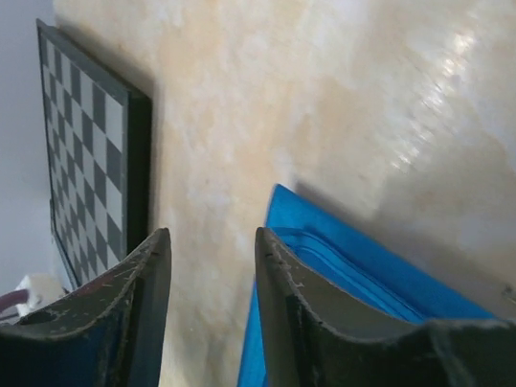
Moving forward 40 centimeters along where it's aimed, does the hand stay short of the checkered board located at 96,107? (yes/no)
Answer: No
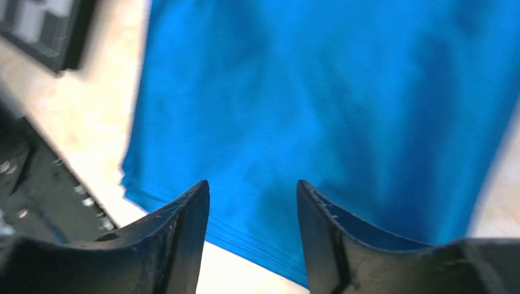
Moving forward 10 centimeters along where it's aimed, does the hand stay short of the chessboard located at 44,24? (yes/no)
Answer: Yes
